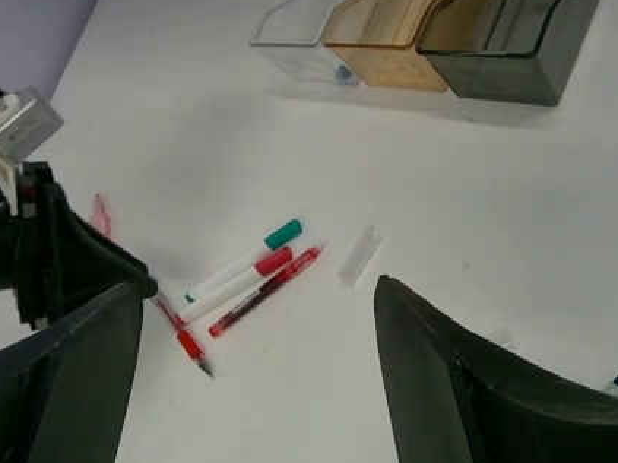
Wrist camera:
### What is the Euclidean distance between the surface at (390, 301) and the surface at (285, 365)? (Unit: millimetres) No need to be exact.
306

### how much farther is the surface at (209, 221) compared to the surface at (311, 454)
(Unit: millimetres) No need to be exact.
136

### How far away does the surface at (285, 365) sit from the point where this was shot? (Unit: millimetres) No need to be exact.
422

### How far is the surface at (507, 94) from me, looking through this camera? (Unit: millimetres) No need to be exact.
381

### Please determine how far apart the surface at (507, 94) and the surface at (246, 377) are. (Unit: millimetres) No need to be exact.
273

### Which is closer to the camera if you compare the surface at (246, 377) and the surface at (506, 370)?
surface at (506, 370)

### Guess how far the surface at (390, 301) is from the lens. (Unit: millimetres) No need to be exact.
130

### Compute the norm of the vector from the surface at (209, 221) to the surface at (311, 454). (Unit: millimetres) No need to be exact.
227

